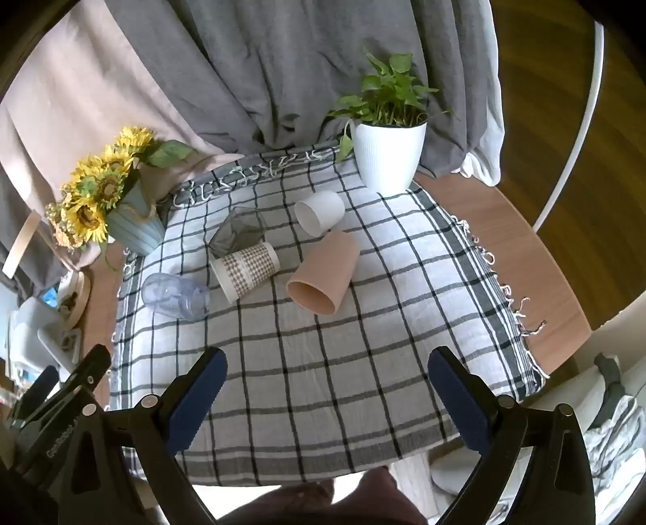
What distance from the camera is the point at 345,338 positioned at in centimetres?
33.0

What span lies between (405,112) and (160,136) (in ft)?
1.67

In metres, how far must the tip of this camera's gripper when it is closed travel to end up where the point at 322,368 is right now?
0.20

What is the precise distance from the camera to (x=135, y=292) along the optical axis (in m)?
0.42

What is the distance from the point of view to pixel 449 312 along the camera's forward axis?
0.33 m

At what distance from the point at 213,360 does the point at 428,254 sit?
0.37 m

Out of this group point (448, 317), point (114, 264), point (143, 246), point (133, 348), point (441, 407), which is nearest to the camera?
point (441, 407)

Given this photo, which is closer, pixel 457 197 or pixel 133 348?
pixel 133 348

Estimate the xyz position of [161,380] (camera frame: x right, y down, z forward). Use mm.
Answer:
(-270, 169, 317)

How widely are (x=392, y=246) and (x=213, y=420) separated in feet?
1.27

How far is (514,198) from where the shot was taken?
42.6cm

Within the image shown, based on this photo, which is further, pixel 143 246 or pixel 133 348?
pixel 143 246

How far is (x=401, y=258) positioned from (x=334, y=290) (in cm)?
14.5

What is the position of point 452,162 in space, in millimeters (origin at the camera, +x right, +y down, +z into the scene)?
(277, -252, 456)

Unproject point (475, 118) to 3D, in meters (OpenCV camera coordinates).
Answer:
(0.302, -0.323, 0.362)

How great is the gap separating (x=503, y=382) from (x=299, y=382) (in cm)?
28.4

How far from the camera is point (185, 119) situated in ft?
1.45

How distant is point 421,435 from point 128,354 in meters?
0.50

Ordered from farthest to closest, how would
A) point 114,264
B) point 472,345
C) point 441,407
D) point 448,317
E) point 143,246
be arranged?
point 114,264, point 143,246, point 448,317, point 472,345, point 441,407

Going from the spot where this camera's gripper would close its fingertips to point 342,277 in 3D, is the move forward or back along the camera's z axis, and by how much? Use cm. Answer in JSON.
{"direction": "forward", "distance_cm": 19.3}

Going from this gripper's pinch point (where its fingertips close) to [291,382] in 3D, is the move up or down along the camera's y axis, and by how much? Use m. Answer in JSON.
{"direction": "down", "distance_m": 0.102}

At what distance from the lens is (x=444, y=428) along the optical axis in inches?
9.65

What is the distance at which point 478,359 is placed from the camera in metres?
0.28

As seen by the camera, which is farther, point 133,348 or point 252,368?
point 133,348

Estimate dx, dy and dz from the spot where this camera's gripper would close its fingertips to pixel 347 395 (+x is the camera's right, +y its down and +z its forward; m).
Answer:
(0.025, 0.112, 0.160)

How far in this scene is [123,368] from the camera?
1.081 ft

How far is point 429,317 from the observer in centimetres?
32.9
